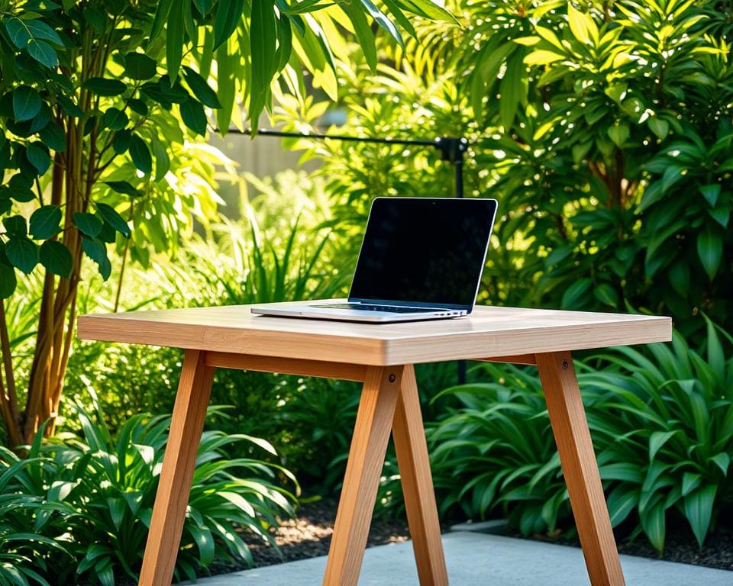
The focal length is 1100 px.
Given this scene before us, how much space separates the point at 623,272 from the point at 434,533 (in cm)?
147

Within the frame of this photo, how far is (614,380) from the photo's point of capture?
340 cm

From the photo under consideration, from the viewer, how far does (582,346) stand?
208cm

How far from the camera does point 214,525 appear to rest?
9.55ft

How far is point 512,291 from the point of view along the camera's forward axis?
4504 mm

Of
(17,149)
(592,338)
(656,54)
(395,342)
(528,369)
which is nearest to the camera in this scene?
(395,342)

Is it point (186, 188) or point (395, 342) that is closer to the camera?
point (395, 342)

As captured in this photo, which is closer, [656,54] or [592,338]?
[592,338]

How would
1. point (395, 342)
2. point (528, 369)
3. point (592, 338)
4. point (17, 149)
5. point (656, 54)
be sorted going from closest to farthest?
point (395, 342), point (592, 338), point (17, 149), point (656, 54), point (528, 369)

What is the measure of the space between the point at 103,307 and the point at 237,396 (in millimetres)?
697

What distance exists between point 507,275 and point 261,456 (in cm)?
134

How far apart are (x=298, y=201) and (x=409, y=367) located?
456 cm

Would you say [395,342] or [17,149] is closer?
[395,342]

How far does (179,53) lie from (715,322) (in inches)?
87.7

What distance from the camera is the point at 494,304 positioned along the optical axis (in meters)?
4.63

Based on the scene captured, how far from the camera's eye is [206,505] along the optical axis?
2.97 metres

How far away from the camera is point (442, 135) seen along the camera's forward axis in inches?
182

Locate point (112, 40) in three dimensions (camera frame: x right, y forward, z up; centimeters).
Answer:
(-65, 283, 65)

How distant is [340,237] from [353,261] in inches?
20.4

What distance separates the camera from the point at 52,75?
2561mm

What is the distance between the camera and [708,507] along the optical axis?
2967 millimetres

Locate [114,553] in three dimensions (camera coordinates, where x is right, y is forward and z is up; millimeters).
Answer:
(-643, 2799, -665)

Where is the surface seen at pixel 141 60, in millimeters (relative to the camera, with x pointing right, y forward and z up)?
(-543, 2654, 562)
